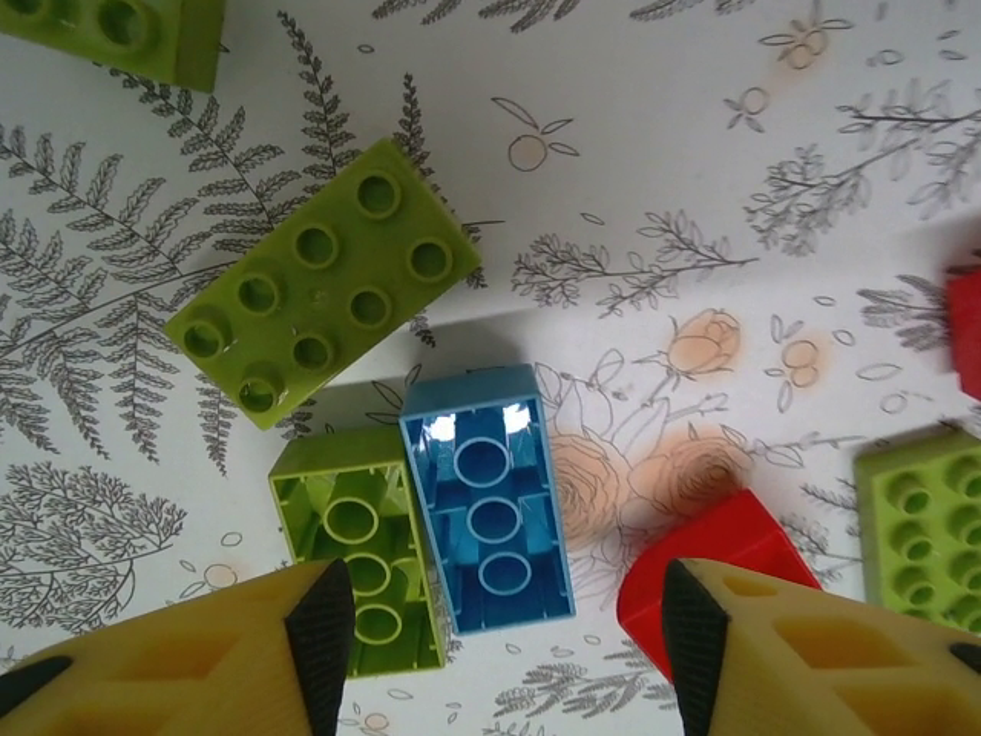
In pixel coordinates with the origin at the top-left and y increasing downward, which has the larger y value: the lime green studded plastic brick at [373, 249] or the lime green lego at [158, 39]?
the lime green studded plastic brick
In 'from the camera, the lime green lego at [158, 39] is on the ___ of the lime green studded plastic brick at [373, 249]', which option is correct, right or left?
left
If the lime green lego at [158, 39] and the blue plastic brick at [475, 437] traded places, would the lime green lego at [158, 39] then be on the left or right of the blue plastic brick at [475, 437] in the photo?
right
Treating the picture as a map oriented with north at the top, which is further south: the lime green lego at [158, 39] or the blue plastic brick at [475, 437]?
the blue plastic brick
